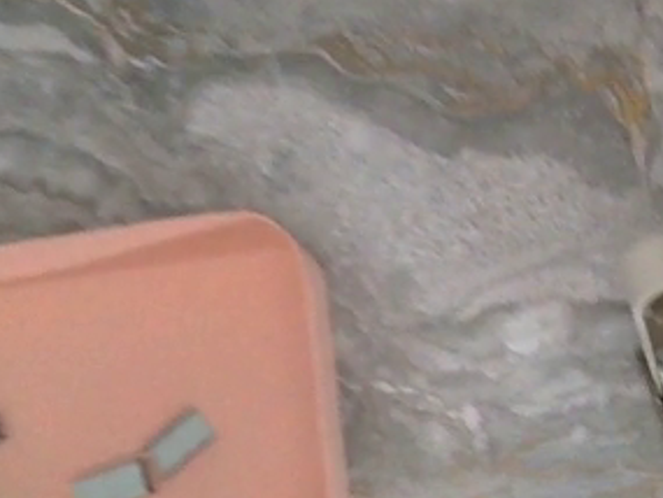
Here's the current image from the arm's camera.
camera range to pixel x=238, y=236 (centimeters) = 31.9
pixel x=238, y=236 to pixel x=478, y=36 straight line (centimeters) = 10.9
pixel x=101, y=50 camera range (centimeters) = 36.1
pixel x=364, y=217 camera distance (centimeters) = 32.5
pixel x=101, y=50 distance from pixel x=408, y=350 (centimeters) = 16.4
